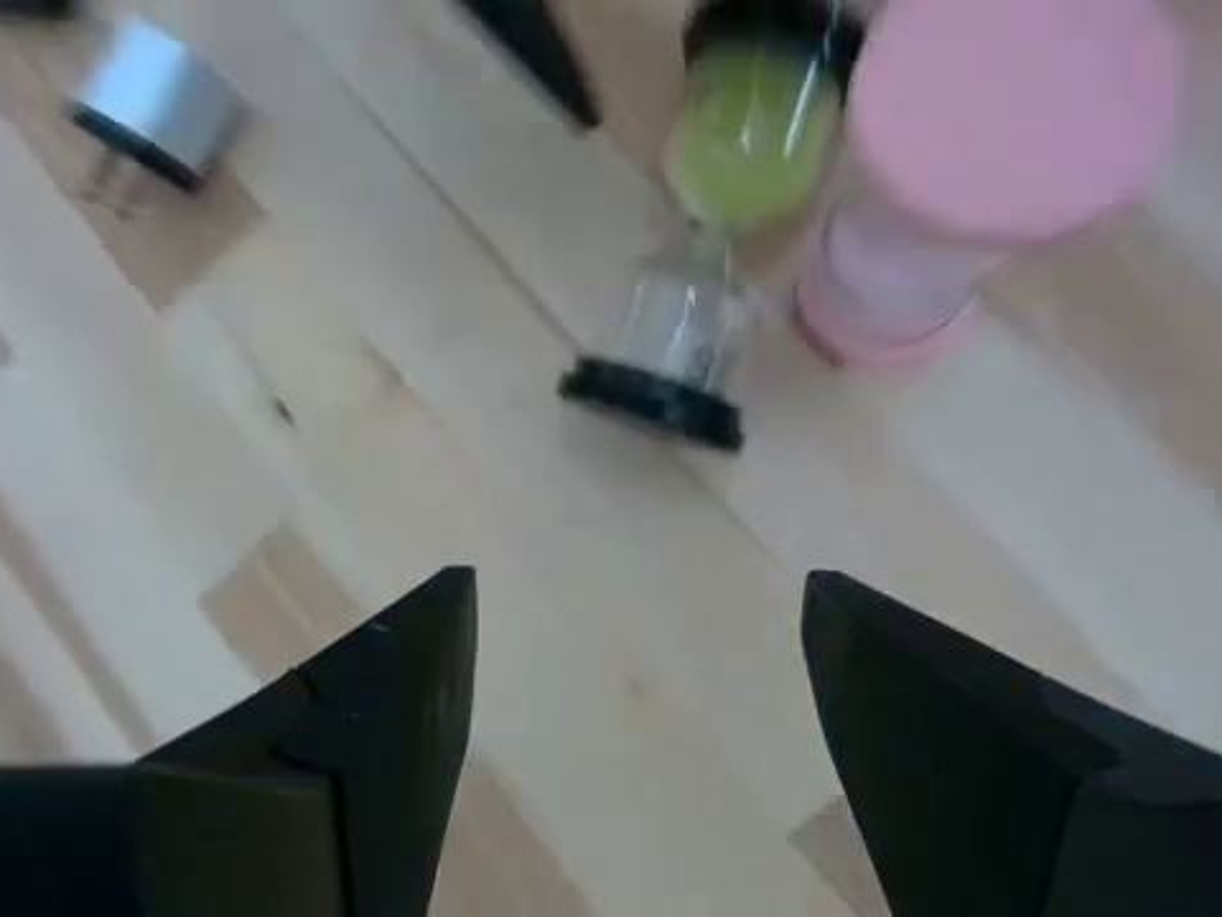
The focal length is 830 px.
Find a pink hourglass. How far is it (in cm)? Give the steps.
Position in the image: (1011, 115)
Edge pixels: (850, 142), (1108, 210)
Size in the image = sqrt((1108 - 850)^2 + (210 - 142)^2) = 267 px
Physical size: about 3.6 cm
Depth = focal length * physical size / size in the image = 830 * 3.6 / 267 = 11.2 cm
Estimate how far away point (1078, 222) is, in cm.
11.3
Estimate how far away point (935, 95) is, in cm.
11.8
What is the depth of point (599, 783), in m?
0.216
